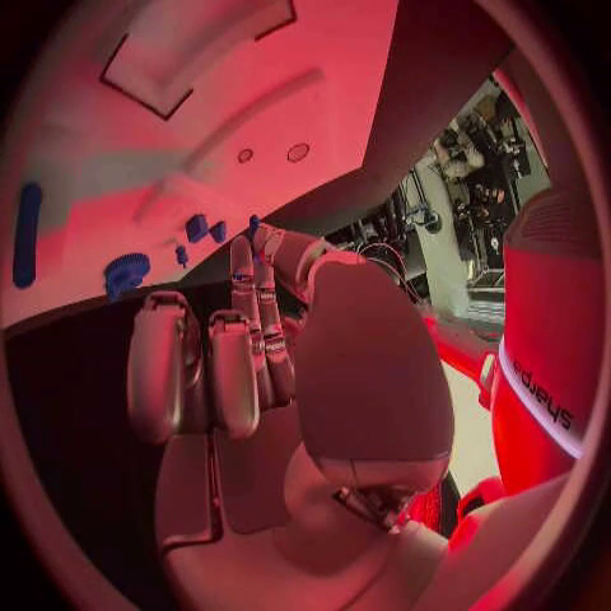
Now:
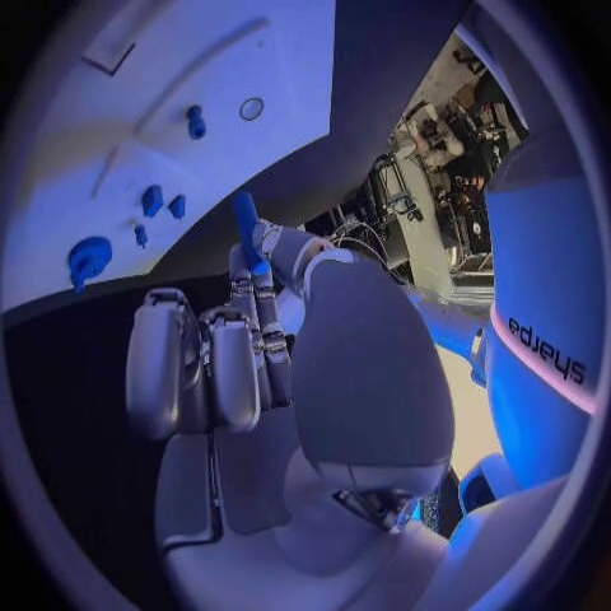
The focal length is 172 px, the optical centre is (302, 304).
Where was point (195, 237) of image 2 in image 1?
[226, 251]
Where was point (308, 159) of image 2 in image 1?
[339, 187]
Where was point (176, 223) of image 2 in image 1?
[216, 244]
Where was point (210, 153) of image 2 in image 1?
[254, 187]
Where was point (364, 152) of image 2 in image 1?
[390, 178]
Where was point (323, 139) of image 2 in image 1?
[356, 171]
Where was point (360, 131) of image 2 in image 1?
[389, 162]
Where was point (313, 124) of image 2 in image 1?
[348, 159]
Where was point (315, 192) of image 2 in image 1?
[340, 211]
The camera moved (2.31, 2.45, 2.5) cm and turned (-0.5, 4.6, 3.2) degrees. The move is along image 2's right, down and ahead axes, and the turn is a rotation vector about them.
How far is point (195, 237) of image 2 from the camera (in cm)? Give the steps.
In image 1: (226, 251)
Lens distortion: too large to triangulate
Depth ~ 28.5 cm
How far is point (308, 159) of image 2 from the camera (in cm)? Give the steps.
In image 1: (339, 187)
Lens distortion: too large to triangulate
Depth ~ 24.5 cm
